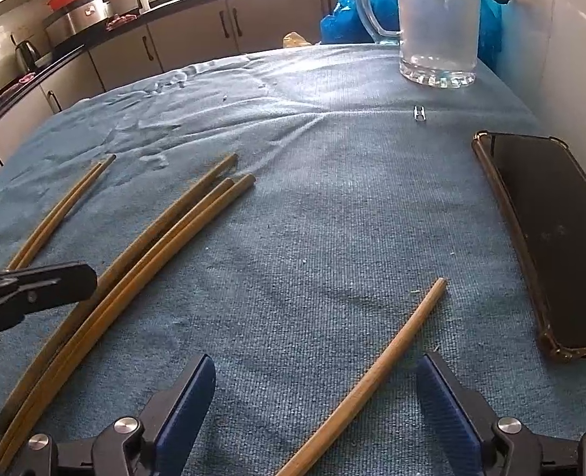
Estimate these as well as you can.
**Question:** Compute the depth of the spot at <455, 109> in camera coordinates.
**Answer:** 23.5 cm

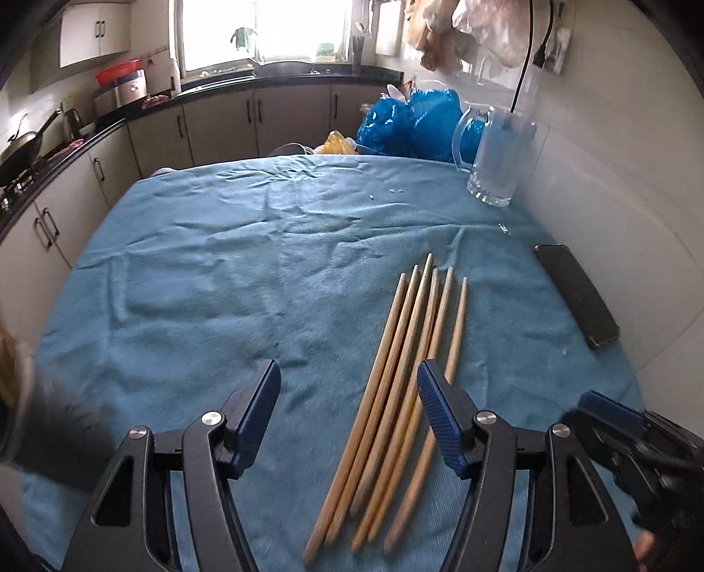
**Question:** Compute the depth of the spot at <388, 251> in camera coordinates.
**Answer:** 26.7 cm

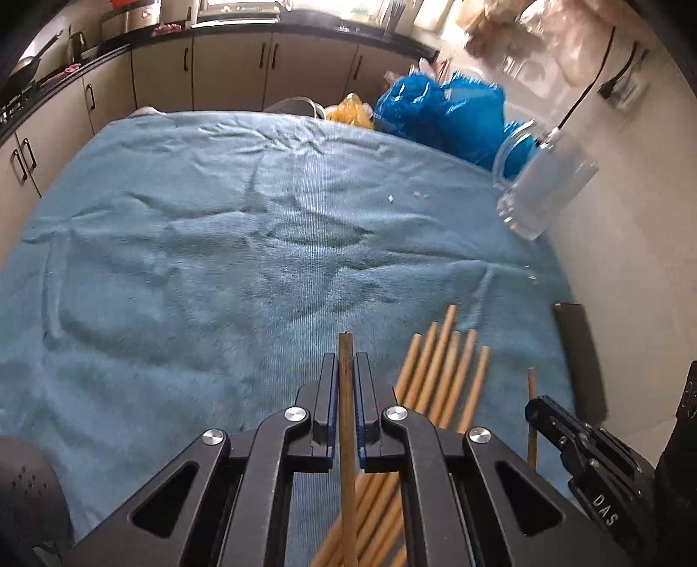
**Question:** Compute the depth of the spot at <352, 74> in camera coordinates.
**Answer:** 89.1 cm

